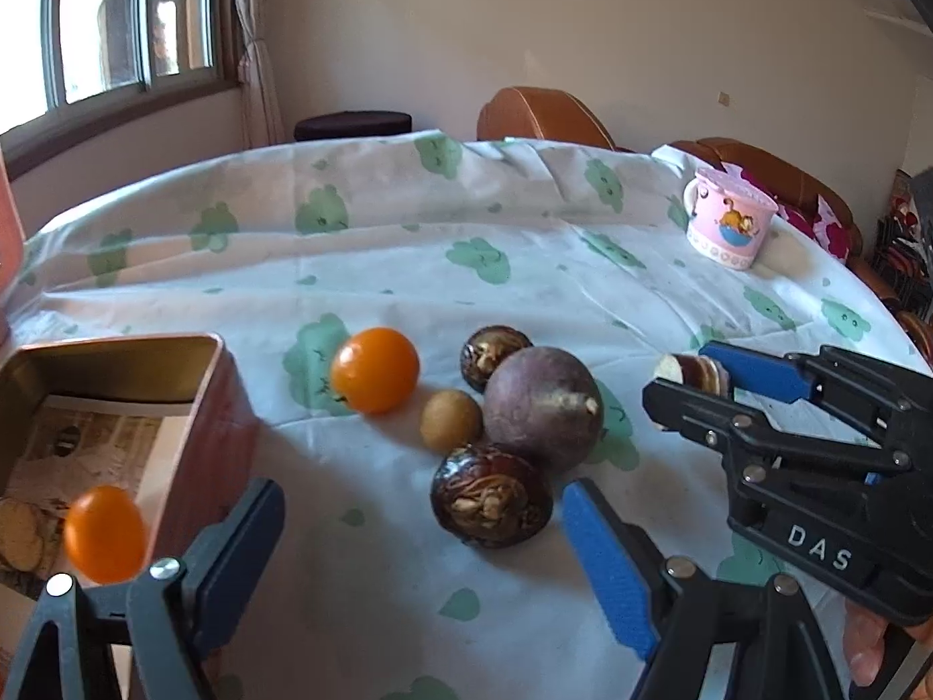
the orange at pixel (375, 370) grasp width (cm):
3.8
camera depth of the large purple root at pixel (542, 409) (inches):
5.1
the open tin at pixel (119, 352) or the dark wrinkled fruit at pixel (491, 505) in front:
dark wrinkled fruit
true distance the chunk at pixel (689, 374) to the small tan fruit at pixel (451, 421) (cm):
9.7
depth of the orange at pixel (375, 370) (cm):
16.6
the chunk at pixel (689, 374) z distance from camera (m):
0.136
